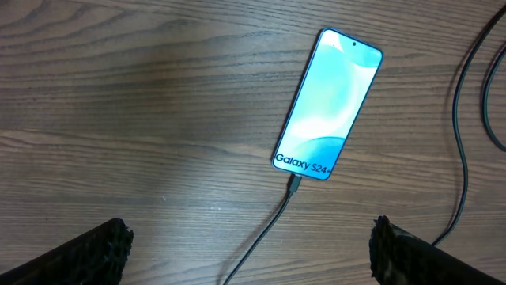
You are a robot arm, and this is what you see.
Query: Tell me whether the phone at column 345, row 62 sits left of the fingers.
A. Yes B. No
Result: B
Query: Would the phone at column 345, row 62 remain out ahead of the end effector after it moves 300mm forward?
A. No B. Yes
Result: A
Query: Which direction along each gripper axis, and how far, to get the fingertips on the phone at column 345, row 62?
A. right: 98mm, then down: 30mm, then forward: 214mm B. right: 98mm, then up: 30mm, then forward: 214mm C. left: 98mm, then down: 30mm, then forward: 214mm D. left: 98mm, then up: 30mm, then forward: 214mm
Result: B
